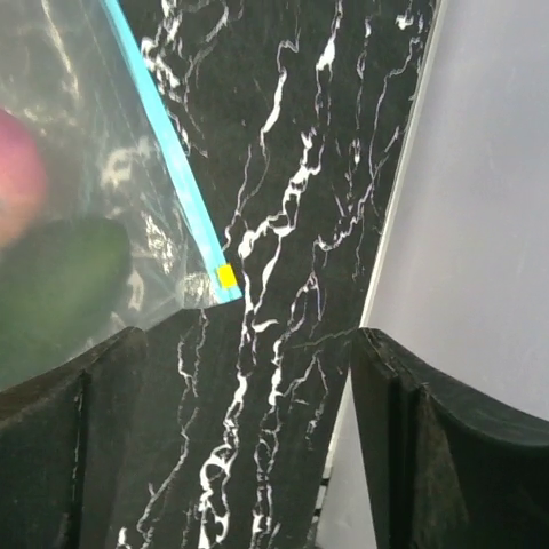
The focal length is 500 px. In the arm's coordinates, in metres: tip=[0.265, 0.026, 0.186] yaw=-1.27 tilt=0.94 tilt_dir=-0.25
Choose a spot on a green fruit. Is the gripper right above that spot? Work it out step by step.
Green fruit: pixel (63, 271)
Where the gripper would land: (82, 281)
Offset right in the image ≈ -0.010 m
Offset up in the image ≈ 0.006 m
Image right, in the arm's axes = (cos(yaw), sin(yaw)) = (cos(-1.27), sin(-1.27)) = (0.296, -0.955)
Image up, in the arm's axes = (-sin(yaw), cos(yaw)) = (0.955, 0.296)
Move = offset right × image right + offset up × image up = -0.010 × (0.296, -0.955) + 0.006 × (0.955, 0.296) = (0.003, 0.011) m
Target = tip + move = (0.265, 0.026) + (0.003, 0.011) = (0.268, 0.037) m
Distance to move = √(0.003² + 0.011²) = 0.011 m
Lined up (within 0.02 m)? 0.011 < 0.02, so yes
